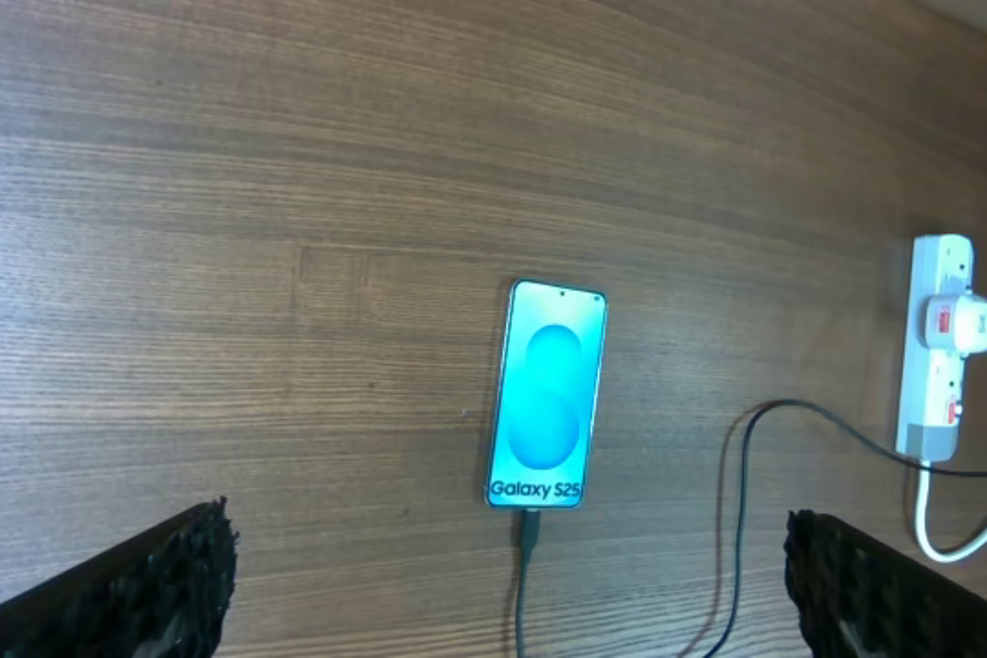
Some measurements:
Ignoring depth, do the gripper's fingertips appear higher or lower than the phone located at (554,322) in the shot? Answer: Lower
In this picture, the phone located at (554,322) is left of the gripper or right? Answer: Right
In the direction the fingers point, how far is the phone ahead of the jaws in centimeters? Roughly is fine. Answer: 28 cm
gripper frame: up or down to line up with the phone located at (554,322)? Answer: Down
